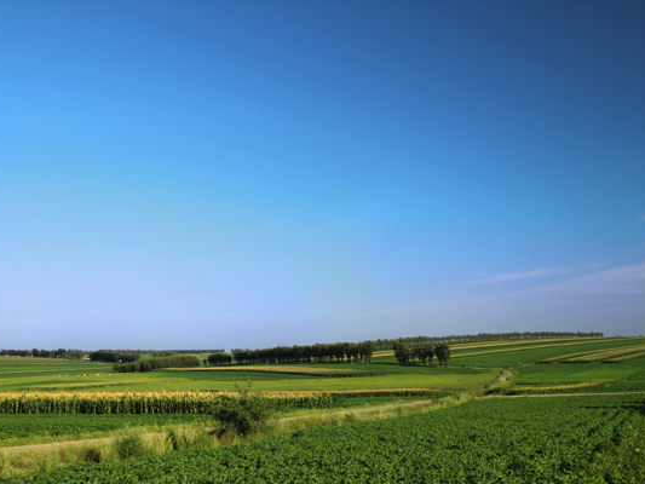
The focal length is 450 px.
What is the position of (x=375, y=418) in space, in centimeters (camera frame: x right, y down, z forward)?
(367, 1229, 3119)

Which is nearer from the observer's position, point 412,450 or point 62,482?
point 62,482

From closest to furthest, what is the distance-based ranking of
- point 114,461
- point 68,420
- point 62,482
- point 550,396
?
1. point 62,482
2. point 114,461
3. point 68,420
4. point 550,396

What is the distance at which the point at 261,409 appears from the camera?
2557cm

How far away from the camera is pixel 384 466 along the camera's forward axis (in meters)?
14.8

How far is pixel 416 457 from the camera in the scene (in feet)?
53.4

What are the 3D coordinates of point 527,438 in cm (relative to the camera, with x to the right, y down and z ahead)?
(914, 884, 2033)

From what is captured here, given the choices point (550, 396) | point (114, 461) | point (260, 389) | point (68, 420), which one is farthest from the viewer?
point (260, 389)

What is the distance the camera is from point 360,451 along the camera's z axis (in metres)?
17.3

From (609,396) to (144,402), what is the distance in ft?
155

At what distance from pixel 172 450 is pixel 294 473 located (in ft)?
30.1

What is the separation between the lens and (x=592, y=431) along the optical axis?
22827 mm

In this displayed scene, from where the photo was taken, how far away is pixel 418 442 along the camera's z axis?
769 inches

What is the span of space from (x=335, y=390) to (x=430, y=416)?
115 ft

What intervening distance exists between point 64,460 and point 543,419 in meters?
26.3

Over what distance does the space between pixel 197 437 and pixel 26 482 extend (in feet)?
36.1

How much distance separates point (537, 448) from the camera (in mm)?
18140

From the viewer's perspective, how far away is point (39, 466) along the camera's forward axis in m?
16.4

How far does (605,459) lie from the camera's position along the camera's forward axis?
56.4 feet

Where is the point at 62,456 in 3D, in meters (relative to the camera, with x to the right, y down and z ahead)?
(-11.14, 9.22, 18.72)

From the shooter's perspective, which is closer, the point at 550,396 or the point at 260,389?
the point at 550,396

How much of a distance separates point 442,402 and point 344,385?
31.4 meters

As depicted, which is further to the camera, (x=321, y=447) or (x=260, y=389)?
(x=260, y=389)
